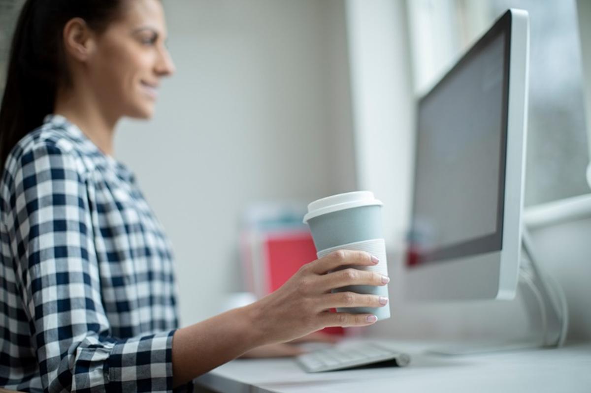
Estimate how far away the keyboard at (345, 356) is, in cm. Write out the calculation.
Edges: (295, 361), (405, 353)
Physical span ≈ 17.8 cm
Apparent span = sqrt((405 - 295)^2 + (361 - 353)^2) = 110 px
Focal length ≈ 620 px
Distance = focal length * physical span / apparent span = 620 * 17.8 / 110 = 100.3 cm
